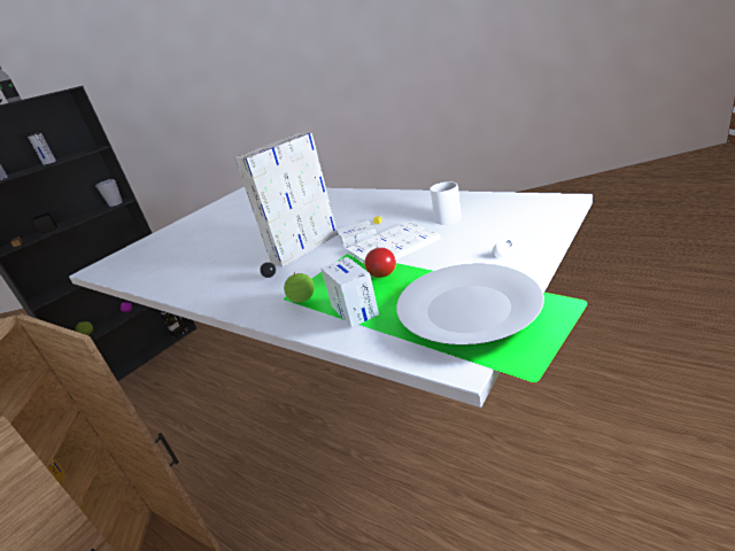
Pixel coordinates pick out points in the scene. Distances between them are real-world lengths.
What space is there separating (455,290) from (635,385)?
119.3 centimetres

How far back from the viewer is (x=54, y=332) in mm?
1128

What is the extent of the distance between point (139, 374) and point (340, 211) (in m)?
1.633

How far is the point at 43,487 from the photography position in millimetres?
909

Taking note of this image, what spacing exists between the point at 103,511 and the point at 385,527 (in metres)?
0.898

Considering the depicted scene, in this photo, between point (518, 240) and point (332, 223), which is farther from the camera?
point (332, 223)

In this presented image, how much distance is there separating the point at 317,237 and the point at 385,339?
498 millimetres

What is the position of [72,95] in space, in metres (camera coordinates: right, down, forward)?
(-1.385, -0.845, 2.150)

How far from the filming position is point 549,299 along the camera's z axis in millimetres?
843

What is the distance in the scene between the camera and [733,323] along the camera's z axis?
1.874 metres

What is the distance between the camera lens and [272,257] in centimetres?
120.6

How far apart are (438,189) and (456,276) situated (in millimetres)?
367

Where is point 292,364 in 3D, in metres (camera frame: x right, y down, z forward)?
(-0.366, 0.433, 2.224)

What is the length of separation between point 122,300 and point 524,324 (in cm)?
235.5

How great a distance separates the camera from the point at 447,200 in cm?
118.0

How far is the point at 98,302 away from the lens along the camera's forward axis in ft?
7.864

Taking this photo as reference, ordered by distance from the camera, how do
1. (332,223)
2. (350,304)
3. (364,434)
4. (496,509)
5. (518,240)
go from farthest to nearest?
(364,434) > (496,509) > (332,223) > (518,240) > (350,304)

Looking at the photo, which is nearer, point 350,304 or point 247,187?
point 350,304

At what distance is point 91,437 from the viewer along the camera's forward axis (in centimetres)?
144.5

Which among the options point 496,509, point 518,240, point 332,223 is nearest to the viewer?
point 518,240

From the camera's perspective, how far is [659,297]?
6.902ft

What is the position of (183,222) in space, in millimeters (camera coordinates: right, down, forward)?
(-685, -199, 1701)
